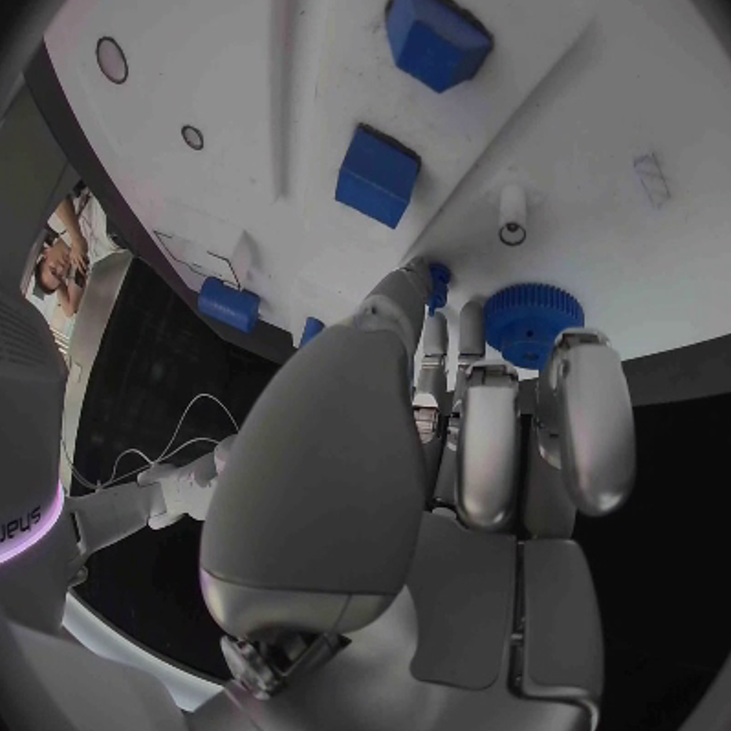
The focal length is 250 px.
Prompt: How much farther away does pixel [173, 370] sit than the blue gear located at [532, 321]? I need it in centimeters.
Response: 94.3cm

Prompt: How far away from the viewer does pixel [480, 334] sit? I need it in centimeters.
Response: 12.5cm

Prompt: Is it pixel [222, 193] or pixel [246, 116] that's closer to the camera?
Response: pixel [246, 116]

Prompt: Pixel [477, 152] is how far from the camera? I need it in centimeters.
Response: 5.5cm

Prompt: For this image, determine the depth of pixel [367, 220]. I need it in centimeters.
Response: 9.6cm

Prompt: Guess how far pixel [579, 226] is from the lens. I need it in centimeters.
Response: 6.3cm

